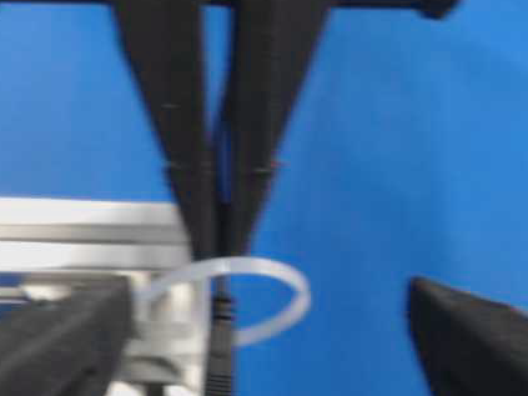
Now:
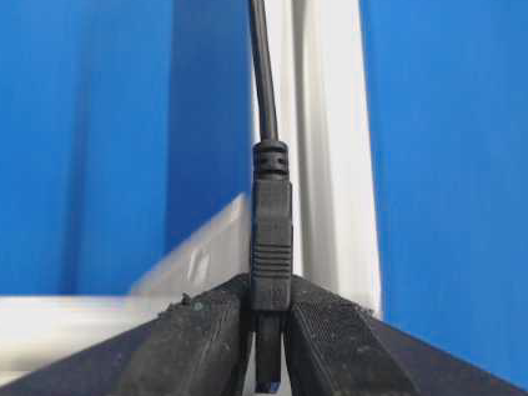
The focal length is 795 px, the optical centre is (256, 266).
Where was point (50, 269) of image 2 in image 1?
out of view
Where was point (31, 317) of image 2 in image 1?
out of view
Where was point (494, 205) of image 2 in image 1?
out of view
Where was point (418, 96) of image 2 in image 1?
out of view
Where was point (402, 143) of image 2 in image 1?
out of view
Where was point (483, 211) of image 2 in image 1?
out of view
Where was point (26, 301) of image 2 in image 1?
out of view
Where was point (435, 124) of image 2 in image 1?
out of view
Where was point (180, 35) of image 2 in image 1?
out of view
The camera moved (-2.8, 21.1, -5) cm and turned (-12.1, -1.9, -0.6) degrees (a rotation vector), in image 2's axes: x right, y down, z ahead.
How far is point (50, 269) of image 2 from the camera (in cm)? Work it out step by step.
Match in image 1: out of view, so can't triangulate
Estimated depth ≈ 21.1 cm
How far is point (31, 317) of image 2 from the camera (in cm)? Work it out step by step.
Match in image 1: out of view, so can't triangulate
Estimated depth ≈ 17.7 cm
